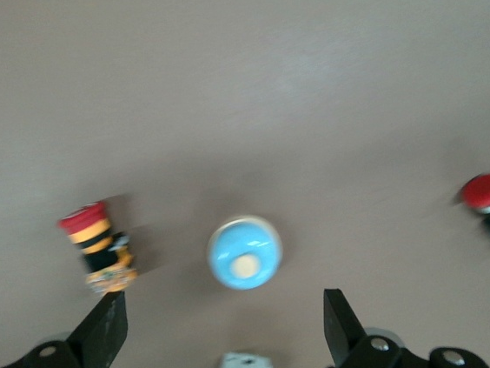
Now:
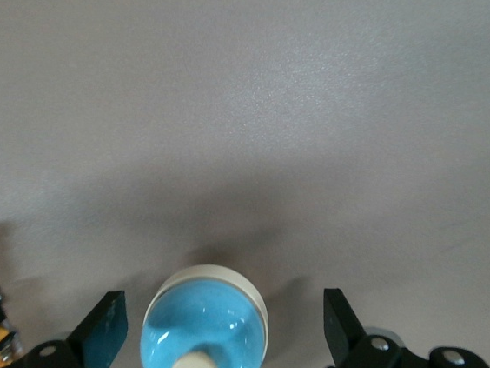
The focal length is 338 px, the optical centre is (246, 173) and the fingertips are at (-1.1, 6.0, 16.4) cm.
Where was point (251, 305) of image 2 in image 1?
[269, 235]
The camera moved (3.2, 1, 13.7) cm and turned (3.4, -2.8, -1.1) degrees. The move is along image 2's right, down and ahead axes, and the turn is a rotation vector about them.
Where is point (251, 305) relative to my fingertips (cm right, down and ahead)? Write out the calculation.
In image 1: (269, 235)
Lens distortion: small
With the camera's turn undone = (269, 235) rotated by (-3.4, 2.8, 1.1) degrees = (285, 257)
Parallax in y = 257 - 305 = -48 px
Pixels from centre = 257 - 173 = 84 px
Depth = (focal length × move down - pixels from centre × move ahead) / parallax = (338 × 1 - 84 × 13.7) / (-48) = (338 - 1150.8) / (-48) = -812.8 / (-48) = 16.9 cm
Right of the camera = (x - centre x) × depth / focal length = (251 - 246) × 16.9 / 338 = 0.2 cm
Down from the camera = (y - centre y) × depth / focal length = (305 - 173) × 16.9 / 338 = 6.6 cm
Offset = (right, down, depth) - fingertips = (0.2, 6.6, 16.9) - (-1.1, 6.0, 16.4) = (1.3, 0.6, 0.5) cm
Between the fingers? yes
